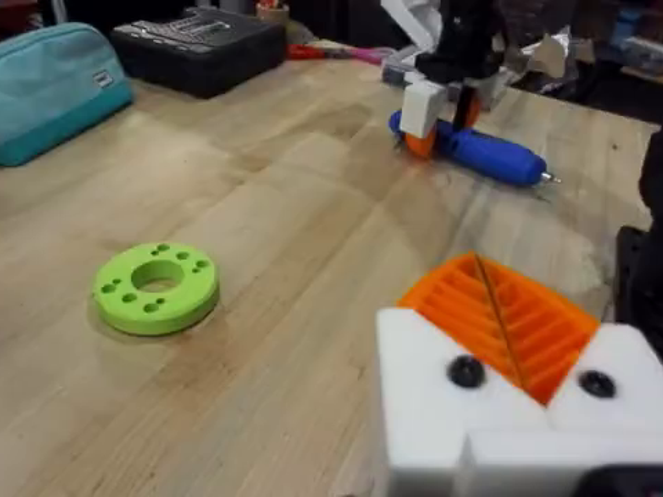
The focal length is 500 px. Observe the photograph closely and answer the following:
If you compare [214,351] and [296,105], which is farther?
[296,105]

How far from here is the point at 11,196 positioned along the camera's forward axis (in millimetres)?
486

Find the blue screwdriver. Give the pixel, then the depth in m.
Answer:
[485, 151], 0.587 m

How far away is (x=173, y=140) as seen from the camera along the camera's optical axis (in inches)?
23.88

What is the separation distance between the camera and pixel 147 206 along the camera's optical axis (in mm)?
493

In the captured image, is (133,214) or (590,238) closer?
(133,214)

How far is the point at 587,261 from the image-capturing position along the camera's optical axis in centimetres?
48.8

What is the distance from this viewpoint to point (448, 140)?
0.612m

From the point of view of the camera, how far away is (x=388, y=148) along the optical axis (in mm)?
646

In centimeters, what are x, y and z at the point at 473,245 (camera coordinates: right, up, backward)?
(14.1, 0.3, -49.4)

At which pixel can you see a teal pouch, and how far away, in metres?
(26, 90), 0.533 metres

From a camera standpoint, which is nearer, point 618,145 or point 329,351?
point 329,351

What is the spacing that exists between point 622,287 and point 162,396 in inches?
15.45

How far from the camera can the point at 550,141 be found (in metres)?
0.714

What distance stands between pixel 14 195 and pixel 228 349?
0.286 metres

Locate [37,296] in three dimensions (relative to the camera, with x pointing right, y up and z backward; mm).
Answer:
(-220, -36, -388)

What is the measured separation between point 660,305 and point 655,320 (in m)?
0.020

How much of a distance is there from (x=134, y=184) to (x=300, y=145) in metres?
0.201

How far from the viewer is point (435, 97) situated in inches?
22.04
